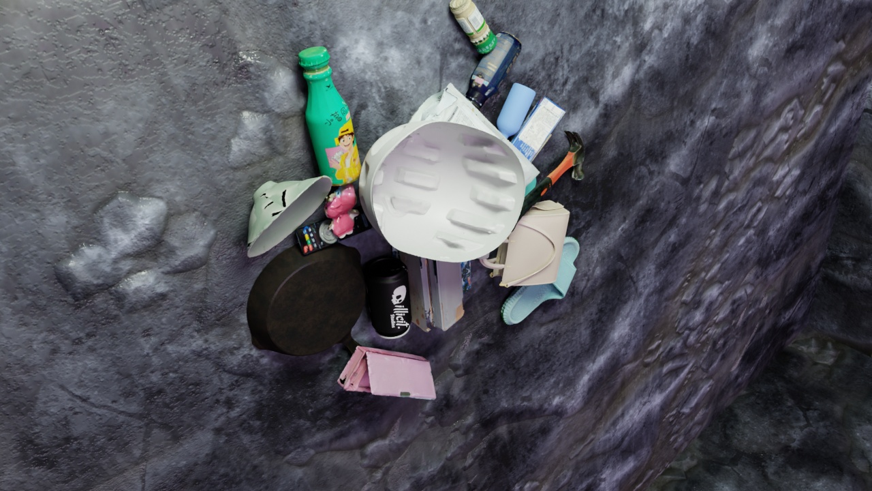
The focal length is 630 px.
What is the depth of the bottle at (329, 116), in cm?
96.3
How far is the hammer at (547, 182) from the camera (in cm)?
132.0
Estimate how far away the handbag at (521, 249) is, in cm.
137.9
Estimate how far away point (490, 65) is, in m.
1.108
